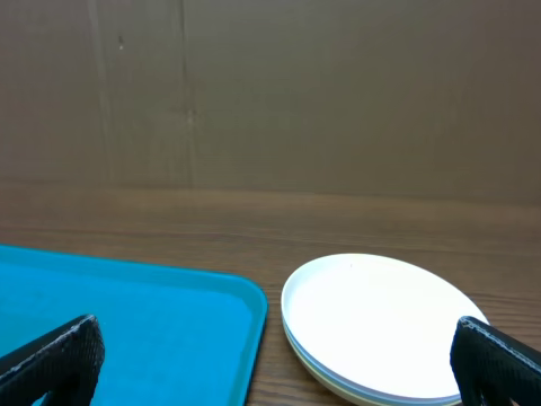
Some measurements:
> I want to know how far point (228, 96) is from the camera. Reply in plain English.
About 0.573 m from the camera.
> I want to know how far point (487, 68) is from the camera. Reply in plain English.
About 0.520 m from the camera.
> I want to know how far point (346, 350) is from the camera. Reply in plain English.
About 0.314 m from the camera.
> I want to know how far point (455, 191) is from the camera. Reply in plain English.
About 0.599 m from the camera.
